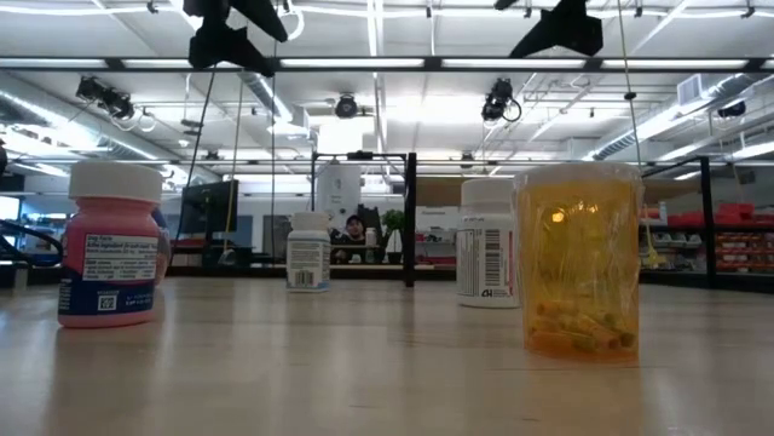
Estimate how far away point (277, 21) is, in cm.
39.7
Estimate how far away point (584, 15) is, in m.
0.420
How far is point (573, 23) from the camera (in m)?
0.396
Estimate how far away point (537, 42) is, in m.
0.401
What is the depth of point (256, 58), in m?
0.443
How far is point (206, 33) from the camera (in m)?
0.435
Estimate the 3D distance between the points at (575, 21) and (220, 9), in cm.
36.9
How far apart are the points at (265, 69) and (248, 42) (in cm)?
4.2
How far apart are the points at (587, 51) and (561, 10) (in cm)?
5.5
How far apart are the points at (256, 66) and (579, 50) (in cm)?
36.1
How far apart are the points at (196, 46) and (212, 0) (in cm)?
5.8
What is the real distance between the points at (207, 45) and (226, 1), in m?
0.050
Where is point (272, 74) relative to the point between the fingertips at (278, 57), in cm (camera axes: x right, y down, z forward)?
-1.2, 1.1, 1.9
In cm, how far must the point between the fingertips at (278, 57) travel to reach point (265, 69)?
2.7
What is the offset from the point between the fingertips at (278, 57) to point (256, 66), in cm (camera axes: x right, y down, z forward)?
-2.8, 0.4, 1.3
